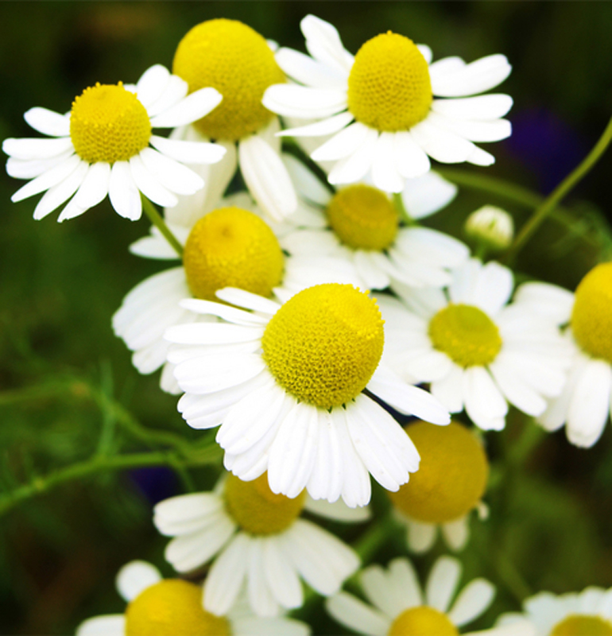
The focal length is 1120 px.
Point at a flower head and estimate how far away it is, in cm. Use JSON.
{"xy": [389, 106], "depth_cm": 8.4}
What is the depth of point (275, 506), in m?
0.09
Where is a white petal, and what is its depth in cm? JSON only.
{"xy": [267, 177], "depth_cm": 8.6}
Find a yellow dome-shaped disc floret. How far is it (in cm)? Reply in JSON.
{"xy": [325, 343], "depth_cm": 7.5}
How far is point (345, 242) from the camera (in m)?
0.09
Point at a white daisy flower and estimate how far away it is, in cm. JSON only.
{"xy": [299, 391], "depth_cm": 7.6}
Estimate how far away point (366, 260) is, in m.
0.09
